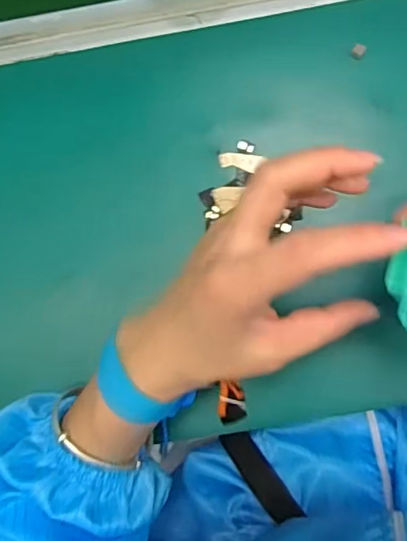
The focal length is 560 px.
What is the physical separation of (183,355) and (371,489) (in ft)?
0.92

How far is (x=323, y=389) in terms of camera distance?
425 mm

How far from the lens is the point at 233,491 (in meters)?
0.51

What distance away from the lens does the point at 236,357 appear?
0.29m

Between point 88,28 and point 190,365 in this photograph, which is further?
point 88,28

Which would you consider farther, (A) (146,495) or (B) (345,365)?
(B) (345,365)

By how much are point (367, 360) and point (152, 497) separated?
173 mm

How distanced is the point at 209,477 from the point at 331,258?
1.073 feet

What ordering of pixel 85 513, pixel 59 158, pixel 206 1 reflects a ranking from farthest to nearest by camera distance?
pixel 59 158 → pixel 206 1 → pixel 85 513

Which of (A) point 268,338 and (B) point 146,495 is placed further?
(B) point 146,495

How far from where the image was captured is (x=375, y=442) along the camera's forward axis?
0.48 m

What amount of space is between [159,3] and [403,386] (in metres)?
0.34

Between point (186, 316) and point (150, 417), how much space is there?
3.33 inches

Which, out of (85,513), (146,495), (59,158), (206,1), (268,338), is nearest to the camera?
(268,338)

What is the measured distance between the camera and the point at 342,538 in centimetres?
32.2

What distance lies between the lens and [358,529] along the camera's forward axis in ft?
1.08

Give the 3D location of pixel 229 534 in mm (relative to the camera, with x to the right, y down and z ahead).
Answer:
(23, 209, 478)

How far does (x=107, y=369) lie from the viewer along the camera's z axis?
333mm

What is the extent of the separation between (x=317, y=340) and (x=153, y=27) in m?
0.28

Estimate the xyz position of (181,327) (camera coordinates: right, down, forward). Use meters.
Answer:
(-0.010, 0.027, 0.283)

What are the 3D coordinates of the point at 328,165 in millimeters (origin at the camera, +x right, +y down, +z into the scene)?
(59, -50, 255)

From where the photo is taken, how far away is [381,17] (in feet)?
1.30

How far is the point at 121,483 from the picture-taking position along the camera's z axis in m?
0.35
